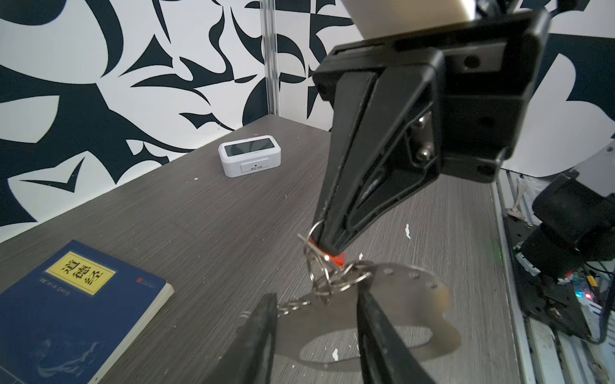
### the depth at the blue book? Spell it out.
ten inches

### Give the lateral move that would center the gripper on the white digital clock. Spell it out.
left six inches

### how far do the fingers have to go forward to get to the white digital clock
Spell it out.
sixteen inches

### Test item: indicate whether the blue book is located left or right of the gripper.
left

